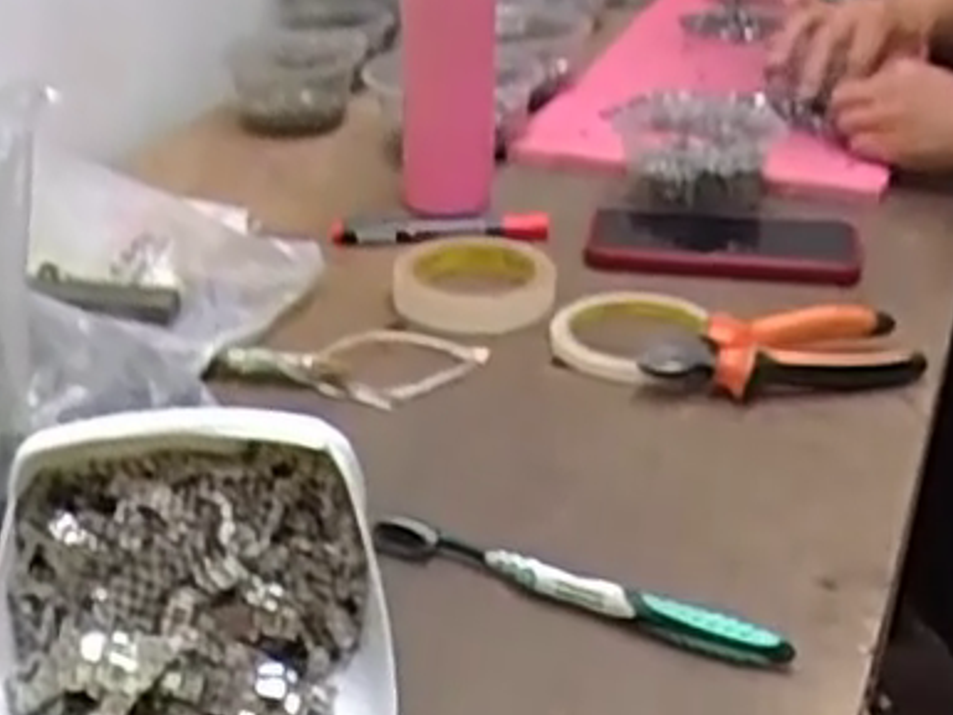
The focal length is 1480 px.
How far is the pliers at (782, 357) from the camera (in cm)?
79.1
